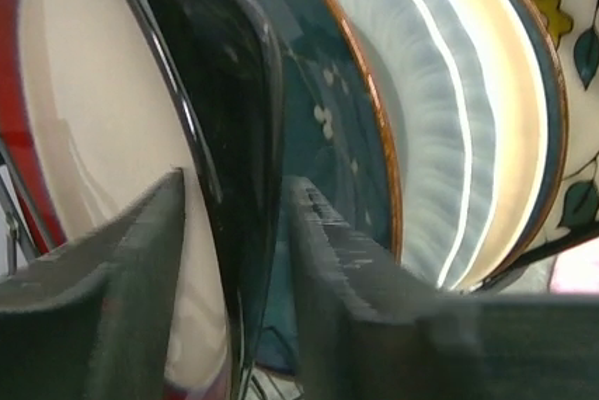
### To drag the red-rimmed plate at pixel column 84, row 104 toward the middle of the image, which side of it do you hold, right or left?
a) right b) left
a

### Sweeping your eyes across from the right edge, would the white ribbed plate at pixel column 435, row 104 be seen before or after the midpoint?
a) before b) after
a

